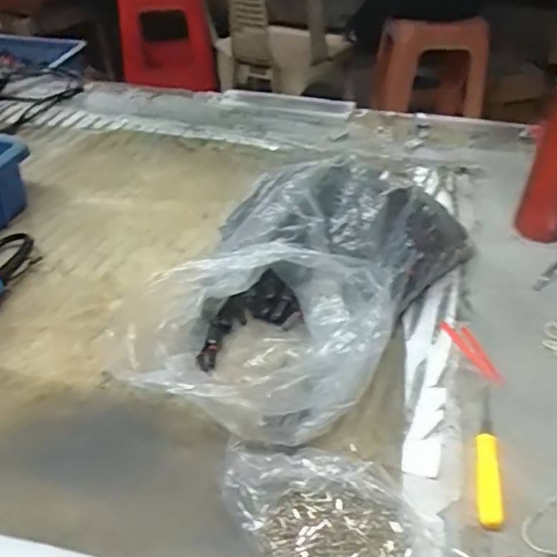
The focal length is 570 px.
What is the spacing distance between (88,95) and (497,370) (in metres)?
0.713

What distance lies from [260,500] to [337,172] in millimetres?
315

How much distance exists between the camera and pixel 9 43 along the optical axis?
1.218 meters

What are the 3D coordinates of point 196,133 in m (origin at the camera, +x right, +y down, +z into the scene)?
(-0.113, -0.199, 0.798)

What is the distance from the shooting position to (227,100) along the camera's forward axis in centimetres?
87.1

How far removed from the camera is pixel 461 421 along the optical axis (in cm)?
44.5

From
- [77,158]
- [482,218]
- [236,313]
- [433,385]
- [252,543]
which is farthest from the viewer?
[77,158]

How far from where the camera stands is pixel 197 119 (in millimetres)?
831

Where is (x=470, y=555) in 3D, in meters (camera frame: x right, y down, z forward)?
(0.124, 0.178, 0.361)

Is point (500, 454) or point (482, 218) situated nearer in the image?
point (500, 454)

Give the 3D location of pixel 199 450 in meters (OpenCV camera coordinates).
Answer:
(-0.059, 0.128, 0.425)

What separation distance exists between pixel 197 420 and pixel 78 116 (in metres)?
0.553

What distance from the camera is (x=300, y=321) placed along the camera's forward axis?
51.3 centimetres

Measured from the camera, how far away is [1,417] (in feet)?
1.473

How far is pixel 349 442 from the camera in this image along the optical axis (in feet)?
1.375

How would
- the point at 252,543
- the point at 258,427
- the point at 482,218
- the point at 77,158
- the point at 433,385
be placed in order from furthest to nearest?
1. the point at 77,158
2. the point at 482,218
3. the point at 433,385
4. the point at 258,427
5. the point at 252,543

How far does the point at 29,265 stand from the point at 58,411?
184 millimetres

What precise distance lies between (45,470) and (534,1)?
2.284 meters

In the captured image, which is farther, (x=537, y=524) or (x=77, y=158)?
(x=77, y=158)

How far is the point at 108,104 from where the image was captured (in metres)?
0.857

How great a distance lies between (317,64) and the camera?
1.655 metres

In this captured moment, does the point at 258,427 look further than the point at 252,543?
Yes

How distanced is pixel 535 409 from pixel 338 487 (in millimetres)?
186
